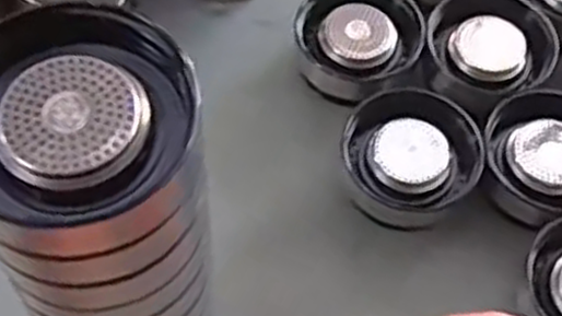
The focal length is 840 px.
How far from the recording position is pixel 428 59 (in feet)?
1.506

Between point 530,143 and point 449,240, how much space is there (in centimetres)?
6.3

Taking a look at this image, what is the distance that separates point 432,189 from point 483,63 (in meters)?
0.083

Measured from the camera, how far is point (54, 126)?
0.218 metres

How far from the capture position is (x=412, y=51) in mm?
458

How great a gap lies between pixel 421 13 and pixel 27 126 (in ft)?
0.939

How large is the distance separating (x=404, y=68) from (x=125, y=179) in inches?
10.61

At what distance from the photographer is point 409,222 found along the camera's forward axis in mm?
426

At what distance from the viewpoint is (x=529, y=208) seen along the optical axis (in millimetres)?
424

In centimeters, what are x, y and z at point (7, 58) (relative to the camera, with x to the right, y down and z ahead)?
(-7.7, -2.8, 23.4)

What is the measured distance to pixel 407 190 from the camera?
0.421 meters

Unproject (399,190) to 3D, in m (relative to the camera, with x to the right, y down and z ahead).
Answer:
(0.059, 0.016, 0.422)

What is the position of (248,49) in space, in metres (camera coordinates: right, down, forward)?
(-0.018, -0.060, 0.470)

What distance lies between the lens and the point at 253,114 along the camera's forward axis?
1.494 feet

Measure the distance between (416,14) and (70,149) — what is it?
0.283 m

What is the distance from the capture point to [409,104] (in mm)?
425

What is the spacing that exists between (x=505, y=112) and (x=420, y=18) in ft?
0.229

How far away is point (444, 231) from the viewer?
42.6cm
